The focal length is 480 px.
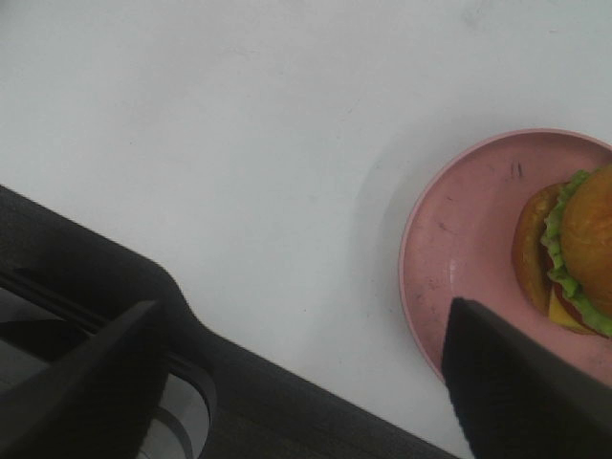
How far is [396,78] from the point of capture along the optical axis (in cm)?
37.3

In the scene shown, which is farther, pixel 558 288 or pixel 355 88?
pixel 355 88

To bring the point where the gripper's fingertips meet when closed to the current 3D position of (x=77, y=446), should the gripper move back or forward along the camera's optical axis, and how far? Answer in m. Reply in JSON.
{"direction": "back", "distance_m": 0.045}

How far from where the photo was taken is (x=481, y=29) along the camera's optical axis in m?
0.384

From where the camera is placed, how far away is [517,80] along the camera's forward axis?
0.380 metres

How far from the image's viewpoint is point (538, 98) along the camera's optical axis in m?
0.379

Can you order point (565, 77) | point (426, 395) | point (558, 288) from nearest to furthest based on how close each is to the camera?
point (558, 288)
point (426, 395)
point (565, 77)

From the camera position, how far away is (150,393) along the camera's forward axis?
0.107m

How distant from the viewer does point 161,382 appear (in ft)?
0.376

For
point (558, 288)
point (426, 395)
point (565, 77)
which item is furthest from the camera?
point (565, 77)

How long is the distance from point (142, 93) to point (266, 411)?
848mm

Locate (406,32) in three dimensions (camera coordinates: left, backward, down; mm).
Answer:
(-79, -379, -140)

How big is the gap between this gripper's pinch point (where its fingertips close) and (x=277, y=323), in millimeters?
225

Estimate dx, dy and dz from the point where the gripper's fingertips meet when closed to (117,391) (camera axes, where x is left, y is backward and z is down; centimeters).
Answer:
(3.6, 3.0, 0.3)

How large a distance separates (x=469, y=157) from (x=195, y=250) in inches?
8.21

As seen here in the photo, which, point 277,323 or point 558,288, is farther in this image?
point 277,323

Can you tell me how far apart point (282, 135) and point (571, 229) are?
20.2cm

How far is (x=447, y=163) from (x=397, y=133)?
0.044 metres

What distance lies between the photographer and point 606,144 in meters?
0.346

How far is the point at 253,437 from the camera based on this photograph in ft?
3.344

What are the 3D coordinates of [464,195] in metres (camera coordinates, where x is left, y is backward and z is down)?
(-0.117, -0.356, -0.011)

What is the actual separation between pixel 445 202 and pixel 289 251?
121 millimetres

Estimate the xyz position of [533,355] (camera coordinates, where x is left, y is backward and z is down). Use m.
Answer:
(-0.042, -0.090, 0.027)

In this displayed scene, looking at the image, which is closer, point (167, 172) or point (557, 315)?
point (557, 315)

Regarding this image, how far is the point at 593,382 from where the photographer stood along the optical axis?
0.267 ft

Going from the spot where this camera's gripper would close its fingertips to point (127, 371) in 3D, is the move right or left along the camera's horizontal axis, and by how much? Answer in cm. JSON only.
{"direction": "left", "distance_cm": 3.5}

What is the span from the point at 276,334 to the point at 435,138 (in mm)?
189
